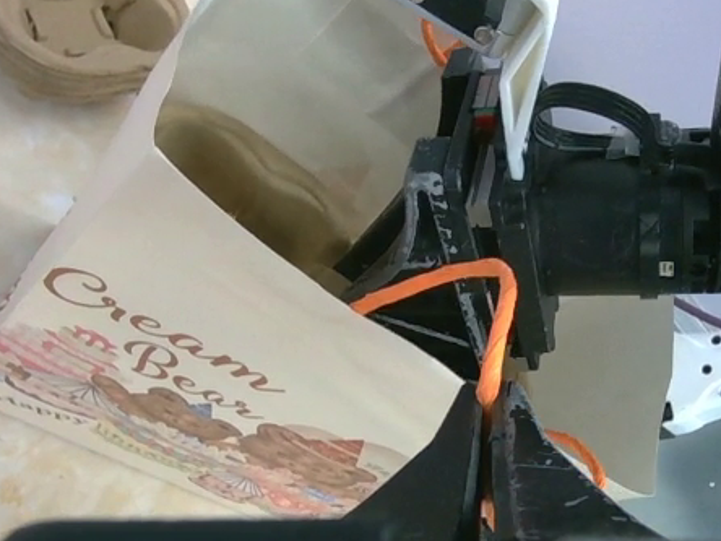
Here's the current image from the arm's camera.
- How far away does the point at (314, 374) sit from the point where this was shot? [metres] Return JSON.
- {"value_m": 0.251}
- Estimate the distance from the camera to the point at (384, 62). [metres] Return JSON.
- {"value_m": 0.282}
- Give me the depth of the point at (669, 70). [metres] Return JSON.
- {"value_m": 0.646}
- How far off is the point at (302, 140) from whoever took this picture? [metres] Return JSON.
- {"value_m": 0.324}
- Check whether the point at (715, 65) lies at a greater depth than the point at (116, 186). Return JSON.
- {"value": true}
- Depth to the point at (130, 468), please. [metres] Return JSON.
- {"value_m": 0.419}
- how far is it the point at (302, 140) to the point at (384, 62)
[metres] Return JSON.
- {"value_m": 0.059}
